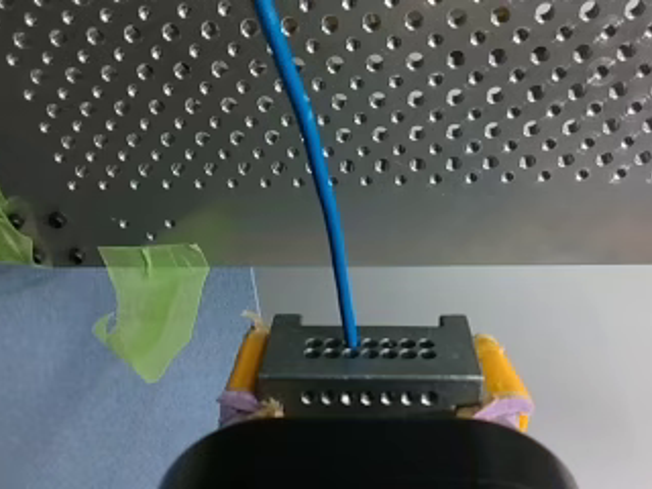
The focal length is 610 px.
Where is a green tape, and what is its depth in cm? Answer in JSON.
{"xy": [157, 274], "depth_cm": 42.2}
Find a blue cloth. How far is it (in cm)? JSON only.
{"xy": [49, 420], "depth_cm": 56.0}
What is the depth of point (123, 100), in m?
0.335
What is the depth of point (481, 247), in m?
0.385
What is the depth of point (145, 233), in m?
0.398
